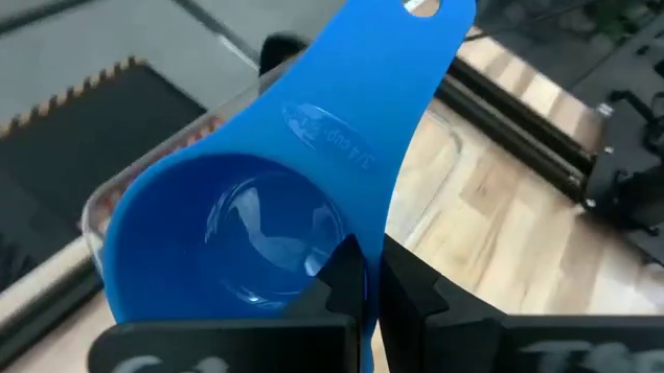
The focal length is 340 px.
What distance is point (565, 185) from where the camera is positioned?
1.314ft

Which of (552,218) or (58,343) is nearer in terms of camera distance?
(58,343)

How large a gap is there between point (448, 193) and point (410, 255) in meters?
0.298

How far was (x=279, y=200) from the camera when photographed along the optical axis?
0.412 feet

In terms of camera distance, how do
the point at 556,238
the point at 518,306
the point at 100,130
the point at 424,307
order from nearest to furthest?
the point at 424,307 < the point at 518,306 < the point at 556,238 < the point at 100,130

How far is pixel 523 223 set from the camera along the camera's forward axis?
1.214 feet

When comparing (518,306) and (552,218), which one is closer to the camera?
(518,306)

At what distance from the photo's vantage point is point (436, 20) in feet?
0.283

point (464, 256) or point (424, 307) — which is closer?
point (424, 307)

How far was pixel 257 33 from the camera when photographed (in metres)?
1.519

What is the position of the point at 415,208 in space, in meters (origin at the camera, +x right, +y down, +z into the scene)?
(0.086, 0.023, 0.348)

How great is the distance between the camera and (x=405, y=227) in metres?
0.335

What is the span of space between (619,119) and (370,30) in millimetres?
531

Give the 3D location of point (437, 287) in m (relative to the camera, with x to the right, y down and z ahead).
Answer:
(0.021, 0.021, 0.068)

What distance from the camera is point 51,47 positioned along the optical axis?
1.282 m

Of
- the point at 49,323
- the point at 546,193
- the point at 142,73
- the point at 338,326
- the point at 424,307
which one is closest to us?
the point at 338,326

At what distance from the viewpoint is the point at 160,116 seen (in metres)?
1.032

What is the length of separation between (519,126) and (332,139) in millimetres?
407

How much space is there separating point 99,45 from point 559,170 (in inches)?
62.89

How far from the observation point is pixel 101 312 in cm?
24.8

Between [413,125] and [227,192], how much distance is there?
0.233ft

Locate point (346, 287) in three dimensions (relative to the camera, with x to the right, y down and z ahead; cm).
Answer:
(0.3, 2.1, 6.9)

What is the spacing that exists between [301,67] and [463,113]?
38.1 centimetres
